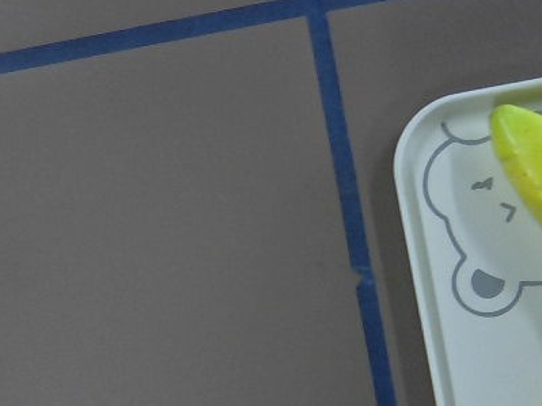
estimated depth of the point at column 535, row 114 (inches)	11.6
the point at column 272, row 288 camera depth (inches)	12.5
lens-to-point at column 136, row 375 distance (inches)	12.5
dist the point at column 272, row 288 to the point at column 49, row 345 (inches)	4.7
